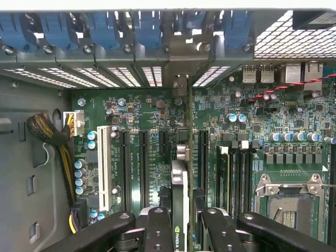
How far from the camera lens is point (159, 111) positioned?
0.714 ft

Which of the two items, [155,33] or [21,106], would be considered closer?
[155,33]

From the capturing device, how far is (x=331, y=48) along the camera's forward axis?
152 mm

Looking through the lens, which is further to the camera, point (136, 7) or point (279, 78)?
point (279, 78)

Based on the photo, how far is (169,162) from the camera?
22.0 cm

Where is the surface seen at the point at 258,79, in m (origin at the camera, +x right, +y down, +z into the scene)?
(0.090, -0.049, 0.204)

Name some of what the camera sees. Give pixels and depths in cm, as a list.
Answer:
- computer case (31,184): 16.1 cm
- bare processor socket (289,202): 22.2 cm
- green motherboard (147,120): 21.8 cm

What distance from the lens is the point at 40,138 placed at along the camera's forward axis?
15.0 centimetres

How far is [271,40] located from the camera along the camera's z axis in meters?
0.135

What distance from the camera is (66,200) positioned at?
0.214m

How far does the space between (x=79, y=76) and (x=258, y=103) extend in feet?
0.573

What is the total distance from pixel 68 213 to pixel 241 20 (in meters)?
0.232

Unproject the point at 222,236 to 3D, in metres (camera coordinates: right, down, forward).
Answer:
(0.022, 0.044, 0.084)

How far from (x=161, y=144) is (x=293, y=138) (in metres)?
0.142

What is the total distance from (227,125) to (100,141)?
131mm

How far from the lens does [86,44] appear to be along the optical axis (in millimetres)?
104

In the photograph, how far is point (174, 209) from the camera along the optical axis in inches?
5.74

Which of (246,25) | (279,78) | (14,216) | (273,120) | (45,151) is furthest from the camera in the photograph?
(273,120)
